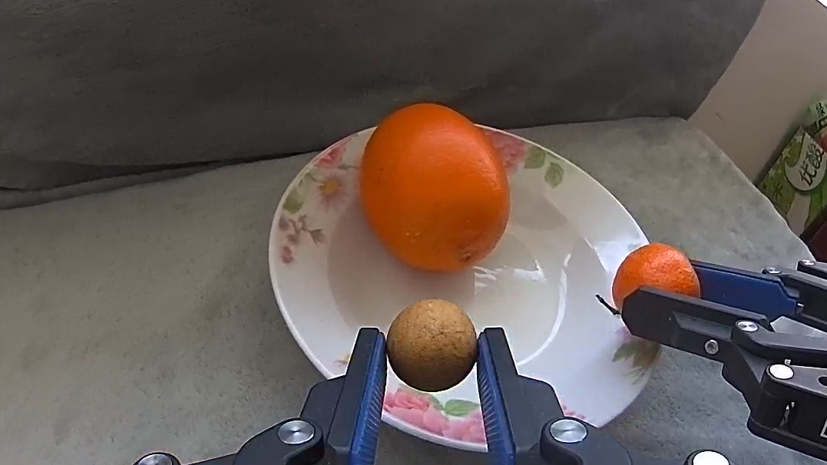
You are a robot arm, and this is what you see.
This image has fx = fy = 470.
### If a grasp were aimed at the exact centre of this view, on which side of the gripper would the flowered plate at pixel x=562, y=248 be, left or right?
right

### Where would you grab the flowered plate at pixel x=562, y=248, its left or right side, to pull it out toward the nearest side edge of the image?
right

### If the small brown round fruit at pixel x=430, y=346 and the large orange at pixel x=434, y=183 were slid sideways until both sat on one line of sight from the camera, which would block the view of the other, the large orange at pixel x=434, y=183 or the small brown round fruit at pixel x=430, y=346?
the small brown round fruit

